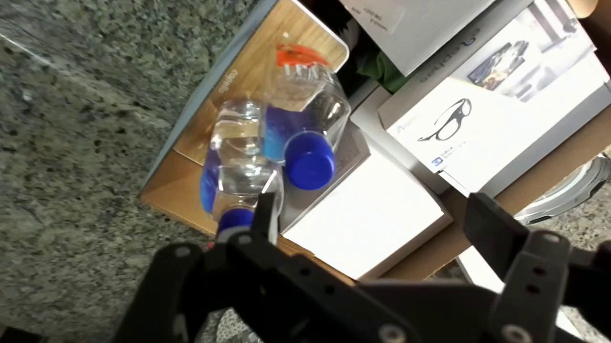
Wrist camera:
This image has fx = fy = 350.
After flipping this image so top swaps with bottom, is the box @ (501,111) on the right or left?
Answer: Right.
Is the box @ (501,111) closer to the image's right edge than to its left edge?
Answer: Yes.
